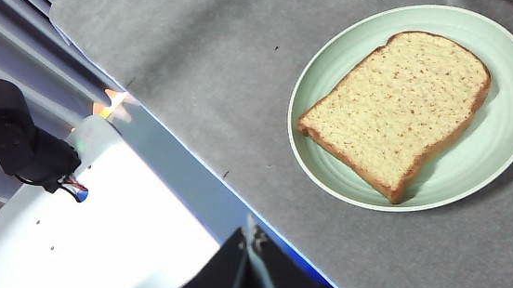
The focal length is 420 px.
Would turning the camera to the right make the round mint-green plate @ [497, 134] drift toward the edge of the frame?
no
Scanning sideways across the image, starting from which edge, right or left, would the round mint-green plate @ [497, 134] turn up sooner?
right
